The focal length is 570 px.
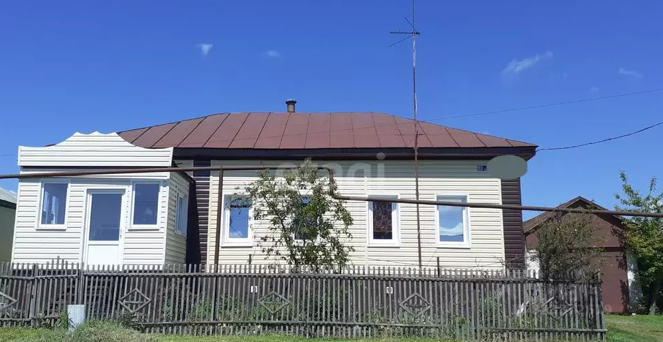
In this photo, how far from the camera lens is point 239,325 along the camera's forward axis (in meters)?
13.1

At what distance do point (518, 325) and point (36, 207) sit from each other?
12524mm

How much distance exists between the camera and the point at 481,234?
57.8 ft

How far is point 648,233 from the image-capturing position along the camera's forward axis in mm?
20758

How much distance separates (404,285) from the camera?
43.7 ft

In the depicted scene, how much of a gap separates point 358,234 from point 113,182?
7306 millimetres

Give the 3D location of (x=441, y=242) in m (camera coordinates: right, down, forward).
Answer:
(3.39, 2.22, 17.72)

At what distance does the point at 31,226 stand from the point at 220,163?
18.4 ft

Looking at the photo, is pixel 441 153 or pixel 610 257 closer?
pixel 441 153

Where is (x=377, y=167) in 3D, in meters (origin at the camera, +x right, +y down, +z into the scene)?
(1.48, -0.13, 18.25)

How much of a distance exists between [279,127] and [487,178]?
7.32 meters

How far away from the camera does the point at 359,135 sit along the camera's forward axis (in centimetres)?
1903

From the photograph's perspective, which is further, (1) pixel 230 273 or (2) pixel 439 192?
(2) pixel 439 192

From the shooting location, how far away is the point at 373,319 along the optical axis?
1317cm

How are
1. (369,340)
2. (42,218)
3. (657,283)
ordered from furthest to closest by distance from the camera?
(657,283) > (42,218) > (369,340)

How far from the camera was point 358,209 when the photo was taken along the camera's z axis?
1806 cm

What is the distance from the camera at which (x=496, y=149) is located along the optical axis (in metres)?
17.7

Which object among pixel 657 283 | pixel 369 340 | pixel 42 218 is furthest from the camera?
pixel 657 283

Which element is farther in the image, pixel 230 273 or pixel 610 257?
pixel 610 257

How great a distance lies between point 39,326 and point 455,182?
1210 cm

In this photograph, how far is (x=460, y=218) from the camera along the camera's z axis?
18097 mm

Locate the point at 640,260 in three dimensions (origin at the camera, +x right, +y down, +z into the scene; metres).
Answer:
(11.47, 3.32, 21.24)

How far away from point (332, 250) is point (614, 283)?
12.6m
